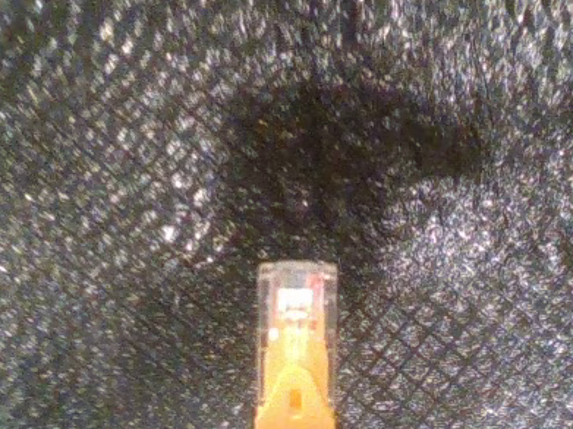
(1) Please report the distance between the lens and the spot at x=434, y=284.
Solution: Roughly 13 in from the viewpoint.
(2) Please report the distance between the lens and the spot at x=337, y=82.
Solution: Roughly 13 in from the viewpoint.
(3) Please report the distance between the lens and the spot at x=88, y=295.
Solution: Roughly 13 in from the viewpoint.
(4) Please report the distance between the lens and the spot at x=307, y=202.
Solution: Roughly 13 in from the viewpoint.
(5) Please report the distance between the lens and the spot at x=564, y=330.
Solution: Roughly 13 in from the viewpoint.
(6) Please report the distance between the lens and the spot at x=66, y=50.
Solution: Roughly 14 in from the viewpoint.
